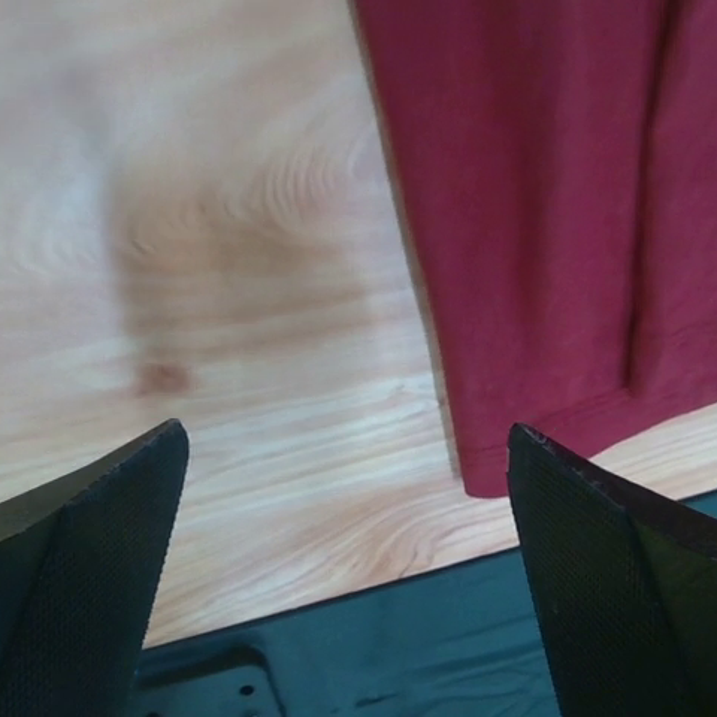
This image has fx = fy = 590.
Input: Measure the sideways offset of the maroon t-shirt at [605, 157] from the jaws.
Output: right 8.5 cm
Input: Would the gripper still be short of the maroon t-shirt after advancing 5 cm in the direction it points?
Output: yep
